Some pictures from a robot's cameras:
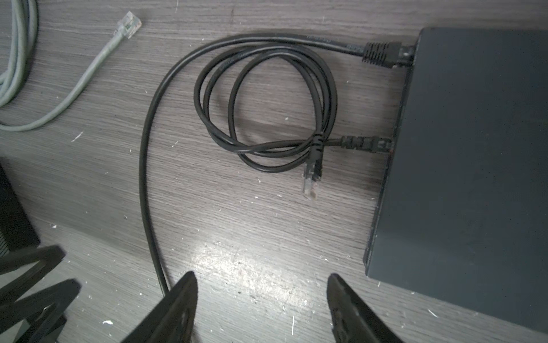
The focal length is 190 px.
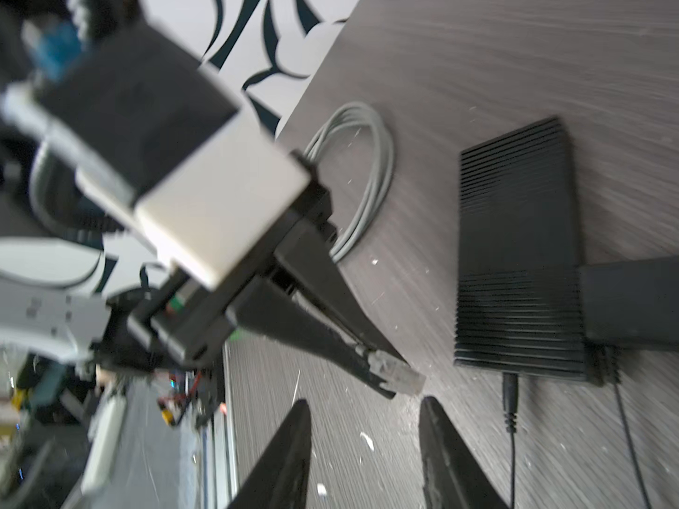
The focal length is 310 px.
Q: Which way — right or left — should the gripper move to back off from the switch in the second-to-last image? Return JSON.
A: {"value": "left"}
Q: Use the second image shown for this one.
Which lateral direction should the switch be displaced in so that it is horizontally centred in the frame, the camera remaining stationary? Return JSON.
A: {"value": "left"}
